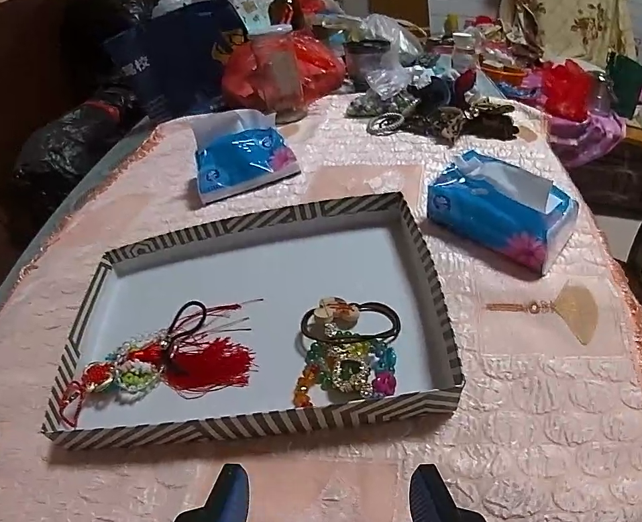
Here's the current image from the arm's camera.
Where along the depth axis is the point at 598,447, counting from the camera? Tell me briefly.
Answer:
Close to 22.1 centimeters.
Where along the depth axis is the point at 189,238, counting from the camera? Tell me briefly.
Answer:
Close to 42.8 centimeters.
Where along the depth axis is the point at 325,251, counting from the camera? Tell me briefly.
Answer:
Close to 40.8 centimeters.
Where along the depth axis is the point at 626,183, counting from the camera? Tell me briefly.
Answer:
Close to 150.4 centimeters.
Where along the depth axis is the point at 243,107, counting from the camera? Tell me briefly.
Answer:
Close to 75.6 centimeters.
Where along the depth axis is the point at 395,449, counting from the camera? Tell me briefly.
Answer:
Close to 24.9 centimeters.
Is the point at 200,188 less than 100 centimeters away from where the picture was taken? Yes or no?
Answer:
yes
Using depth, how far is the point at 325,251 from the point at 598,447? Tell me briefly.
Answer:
Estimated: 29.7 centimeters.
